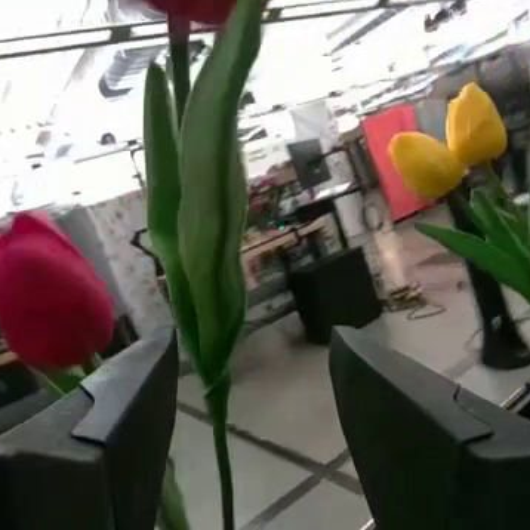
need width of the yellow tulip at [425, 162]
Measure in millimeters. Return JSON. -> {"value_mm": 30}
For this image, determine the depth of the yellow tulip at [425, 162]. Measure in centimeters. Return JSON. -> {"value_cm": 29.0}
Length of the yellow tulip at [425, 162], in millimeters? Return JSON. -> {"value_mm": 45}
